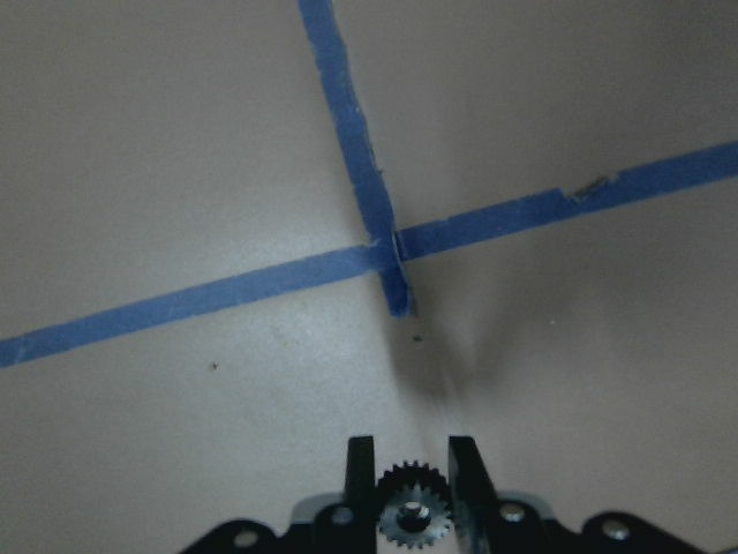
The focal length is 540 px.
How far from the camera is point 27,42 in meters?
0.163

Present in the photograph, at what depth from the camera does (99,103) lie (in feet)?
0.545

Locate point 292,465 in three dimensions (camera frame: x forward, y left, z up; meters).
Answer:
(0.197, 0.029, -0.069)

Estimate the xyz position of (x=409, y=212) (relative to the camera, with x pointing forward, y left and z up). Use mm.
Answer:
(166, -12, 20)

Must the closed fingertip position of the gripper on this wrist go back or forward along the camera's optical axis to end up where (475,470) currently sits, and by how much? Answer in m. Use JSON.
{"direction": "back", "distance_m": 0.025}

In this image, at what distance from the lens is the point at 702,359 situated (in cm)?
17.0

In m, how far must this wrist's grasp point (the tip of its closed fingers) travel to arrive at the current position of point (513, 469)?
0.048

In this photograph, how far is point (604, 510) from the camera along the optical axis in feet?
0.619

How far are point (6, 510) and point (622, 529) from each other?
9.22 inches

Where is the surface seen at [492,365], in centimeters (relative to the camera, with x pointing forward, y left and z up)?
(17.7, -4.0, -2.9)

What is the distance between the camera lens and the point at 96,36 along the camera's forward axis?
0.526 feet

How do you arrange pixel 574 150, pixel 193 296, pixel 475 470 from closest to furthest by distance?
pixel 475 470, pixel 574 150, pixel 193 296

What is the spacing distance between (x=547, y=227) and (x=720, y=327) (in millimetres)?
63

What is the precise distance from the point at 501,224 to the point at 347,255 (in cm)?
4.9

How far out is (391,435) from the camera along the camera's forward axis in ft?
0.620

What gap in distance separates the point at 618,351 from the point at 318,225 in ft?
0.341

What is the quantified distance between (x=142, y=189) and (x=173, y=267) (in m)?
0.027

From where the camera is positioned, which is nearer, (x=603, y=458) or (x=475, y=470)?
(x=475, y=470)

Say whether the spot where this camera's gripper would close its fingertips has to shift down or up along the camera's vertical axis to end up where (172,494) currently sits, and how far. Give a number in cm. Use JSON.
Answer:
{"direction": "down", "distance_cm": 2.6}

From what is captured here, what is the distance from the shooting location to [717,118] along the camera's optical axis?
0.491 feet

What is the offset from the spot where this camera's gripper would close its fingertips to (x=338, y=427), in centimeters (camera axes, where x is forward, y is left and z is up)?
(3.0, 2.3, 0.4)

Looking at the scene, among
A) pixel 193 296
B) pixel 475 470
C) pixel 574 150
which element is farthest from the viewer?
pixel 193 296

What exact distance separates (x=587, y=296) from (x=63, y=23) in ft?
0.590

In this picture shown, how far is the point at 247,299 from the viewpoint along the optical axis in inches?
7.08

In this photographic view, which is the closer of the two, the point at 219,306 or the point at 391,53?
the point at 391,53

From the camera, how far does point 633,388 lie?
175mm

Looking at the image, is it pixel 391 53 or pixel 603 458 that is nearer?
pixel 391 53
